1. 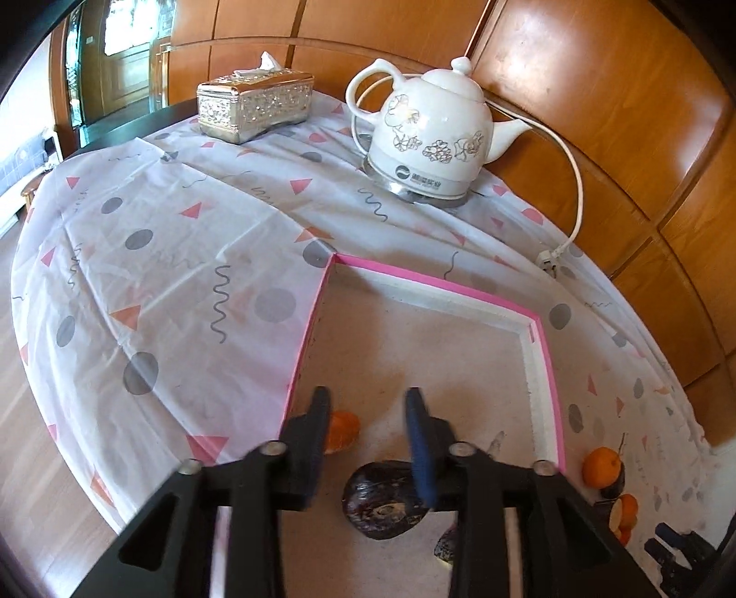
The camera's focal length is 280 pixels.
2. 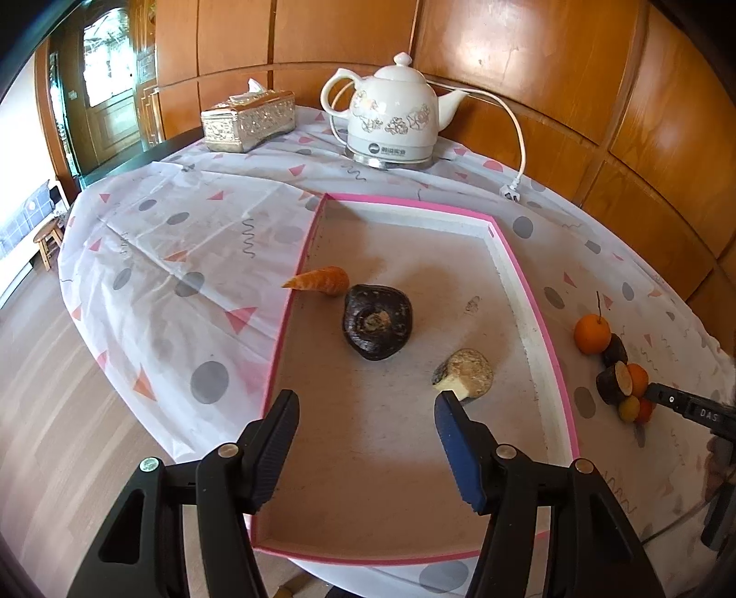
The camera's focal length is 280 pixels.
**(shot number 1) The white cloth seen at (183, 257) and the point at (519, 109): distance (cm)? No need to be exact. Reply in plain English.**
Just about 48 centimeters.

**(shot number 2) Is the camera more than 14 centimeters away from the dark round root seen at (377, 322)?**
yes

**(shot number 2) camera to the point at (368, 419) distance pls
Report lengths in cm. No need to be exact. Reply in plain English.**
16 centimeters from the camera.

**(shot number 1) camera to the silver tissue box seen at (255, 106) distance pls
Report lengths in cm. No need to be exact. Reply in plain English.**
30 centimeters or so.

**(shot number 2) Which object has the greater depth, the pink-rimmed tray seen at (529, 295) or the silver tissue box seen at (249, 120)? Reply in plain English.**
That would be the silver tissue box.

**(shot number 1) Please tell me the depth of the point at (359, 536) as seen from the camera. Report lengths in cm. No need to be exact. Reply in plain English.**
It's about 12 centimeters away.

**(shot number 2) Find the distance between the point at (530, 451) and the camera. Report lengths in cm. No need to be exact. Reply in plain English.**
16 centimeters or so.

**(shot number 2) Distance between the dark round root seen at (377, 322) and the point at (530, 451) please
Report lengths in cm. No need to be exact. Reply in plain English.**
approx 14 centimeters

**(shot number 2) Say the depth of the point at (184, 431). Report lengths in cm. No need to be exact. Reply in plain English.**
About 16 centimeters from the camera.

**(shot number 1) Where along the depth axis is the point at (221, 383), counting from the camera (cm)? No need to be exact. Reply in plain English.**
Maybe 16 centimeters.

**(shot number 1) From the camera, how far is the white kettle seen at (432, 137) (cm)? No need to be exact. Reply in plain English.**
Maybe 26 centimeters.

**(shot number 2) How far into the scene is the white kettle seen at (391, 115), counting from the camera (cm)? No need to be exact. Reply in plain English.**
Close to 33 centimeters.

